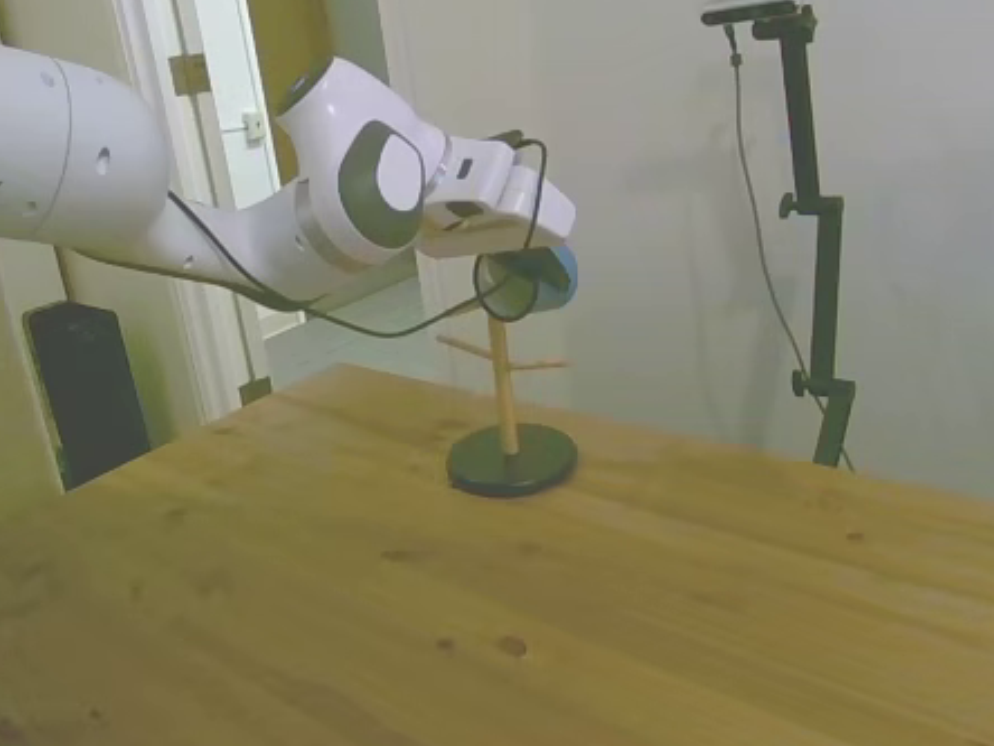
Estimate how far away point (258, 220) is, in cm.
72.5
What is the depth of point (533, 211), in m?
0.757
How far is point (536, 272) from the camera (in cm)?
90.2
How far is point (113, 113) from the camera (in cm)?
51.9
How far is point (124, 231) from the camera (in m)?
0.549
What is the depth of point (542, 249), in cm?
86.2
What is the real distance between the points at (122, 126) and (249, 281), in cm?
22.7
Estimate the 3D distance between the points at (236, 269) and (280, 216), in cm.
5.9
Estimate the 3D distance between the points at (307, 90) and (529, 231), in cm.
23.3
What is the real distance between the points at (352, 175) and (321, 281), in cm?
10.2
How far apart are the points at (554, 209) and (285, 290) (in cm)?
24.1
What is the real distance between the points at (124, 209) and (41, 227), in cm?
4.7
